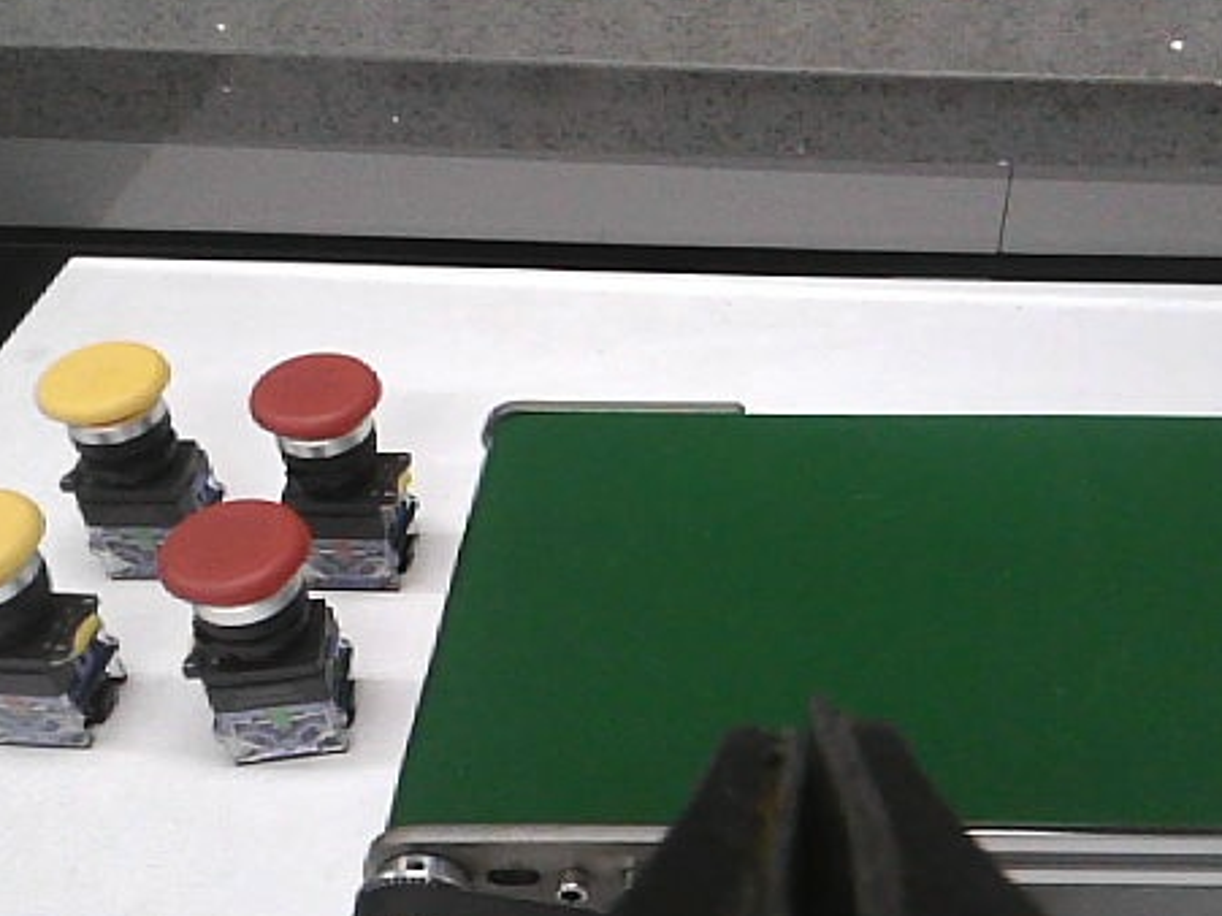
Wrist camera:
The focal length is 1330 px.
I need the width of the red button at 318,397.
The width of the red button at 318,397 is 3.8 cm.

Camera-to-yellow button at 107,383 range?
The yellow button at 107,383 is at a depth of 40.5 cm.

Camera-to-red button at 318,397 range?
In camera coordinates, the red button at 318,397 has a depth of 40.2 cm.

